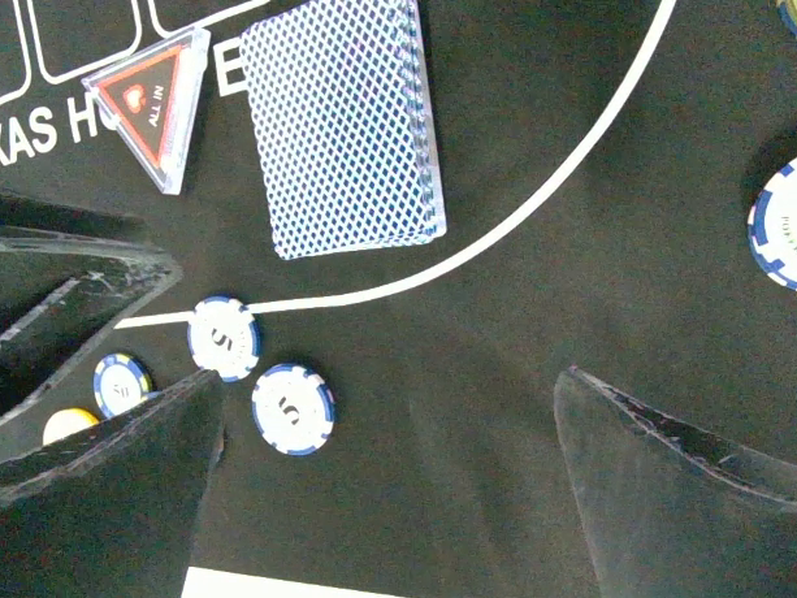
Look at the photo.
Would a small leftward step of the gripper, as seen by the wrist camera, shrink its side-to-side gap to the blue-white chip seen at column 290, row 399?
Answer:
yes
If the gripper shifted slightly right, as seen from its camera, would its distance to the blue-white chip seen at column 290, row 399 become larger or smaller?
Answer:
larger
